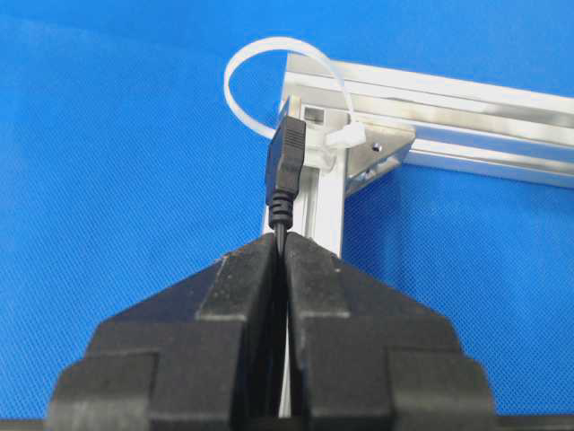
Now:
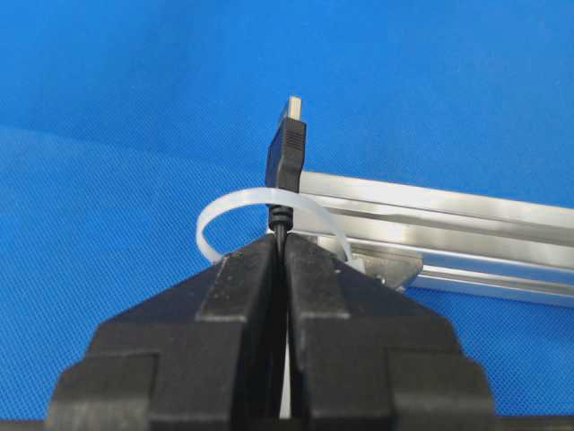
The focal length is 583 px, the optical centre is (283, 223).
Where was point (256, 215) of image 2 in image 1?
[266, 104]
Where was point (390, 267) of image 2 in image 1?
[386, 136]
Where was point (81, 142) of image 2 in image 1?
[108, 39]
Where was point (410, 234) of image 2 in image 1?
[404, 110]
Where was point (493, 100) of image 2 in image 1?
[485, 12]
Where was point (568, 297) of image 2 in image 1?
[544, 173]
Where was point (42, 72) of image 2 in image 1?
out of view
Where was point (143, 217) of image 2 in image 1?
[165, 103]
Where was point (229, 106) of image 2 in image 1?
[241, 12]
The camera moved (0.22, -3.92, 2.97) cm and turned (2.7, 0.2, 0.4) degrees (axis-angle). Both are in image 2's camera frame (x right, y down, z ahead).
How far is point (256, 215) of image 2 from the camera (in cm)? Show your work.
Match in image 1: (266, 104)
Lens distortion: small
Without the rotation = (266, 104) rotated by (-2.7, -0.2, -0.4) degrees = (263, 132)
Disparity in y = 132 - 215 = -83 px
Pixels from centre = 132 - 223 = -91 px
Depth = (focal length × move down - pixels from centre × move ahead) / disparity = (583 × (-3.92) - (-91) × 2.97) / (-83) = (-2285.36 - (-270.27)) / (-83) = -2015.09 / (-83) = 24.3 cm
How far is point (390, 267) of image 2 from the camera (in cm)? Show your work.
Match in image 1: (386, 136)
Lens distortion: small
Without the rotation = (386, 136) rotated by (-2.7, -0.2, -0.4) degrees = (383, 163)
Disparity in y = 163 - 267 = -104 px
Pixels from centre = 163 - 223 = -60 px
Depth = (focal length × move down - pixels from centre × move ahead) / disparity = (583 × (-3.92) - (-60) × 2.97) / (-104) = (-2285.36 - (-178.2)) / (-104) = -2107.16 / (-104) = 20.3 cm
